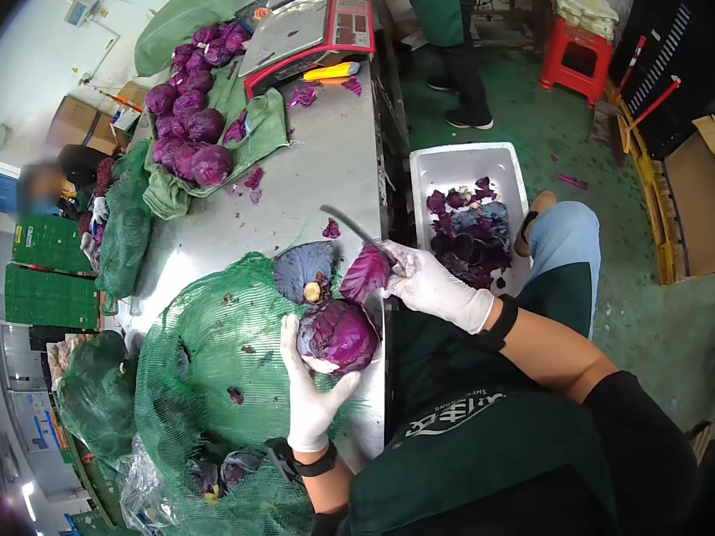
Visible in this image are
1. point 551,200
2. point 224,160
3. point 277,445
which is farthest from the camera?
point 551,200

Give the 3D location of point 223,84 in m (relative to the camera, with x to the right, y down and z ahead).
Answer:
(-0.419, -0.572, 0.640)

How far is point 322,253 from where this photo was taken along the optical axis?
43.6 centimetres

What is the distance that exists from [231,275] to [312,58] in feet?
1.570

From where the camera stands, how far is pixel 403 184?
1054 mm

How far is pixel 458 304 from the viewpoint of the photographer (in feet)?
0.941

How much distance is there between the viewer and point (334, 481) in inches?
11.79

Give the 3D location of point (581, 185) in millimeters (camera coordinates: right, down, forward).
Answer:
(1097, -394, 967)

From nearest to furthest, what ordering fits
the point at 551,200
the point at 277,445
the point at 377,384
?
1. the point at 277,445
2. the point at 377,384
3. the point at 551,200

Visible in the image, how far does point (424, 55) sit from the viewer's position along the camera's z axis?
4.174 ft

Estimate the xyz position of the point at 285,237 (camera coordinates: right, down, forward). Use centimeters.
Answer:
(-13.0, -5.6, 48.5)

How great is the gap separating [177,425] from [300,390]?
418 millimetres

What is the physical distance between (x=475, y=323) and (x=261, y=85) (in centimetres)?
65.9

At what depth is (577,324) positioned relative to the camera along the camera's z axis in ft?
1.151

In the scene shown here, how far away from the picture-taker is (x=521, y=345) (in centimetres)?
27.3

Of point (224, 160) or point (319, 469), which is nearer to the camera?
point (319, 469)

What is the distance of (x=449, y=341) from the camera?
47.4 centimetres

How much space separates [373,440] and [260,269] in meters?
0.351

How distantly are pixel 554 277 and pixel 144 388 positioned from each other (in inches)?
35.20

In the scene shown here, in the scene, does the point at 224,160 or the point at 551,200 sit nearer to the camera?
the point at 224,160

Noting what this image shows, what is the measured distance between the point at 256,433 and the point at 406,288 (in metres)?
0.402

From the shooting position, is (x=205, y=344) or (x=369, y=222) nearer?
(x=369, y=222)

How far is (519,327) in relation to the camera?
0.272 m
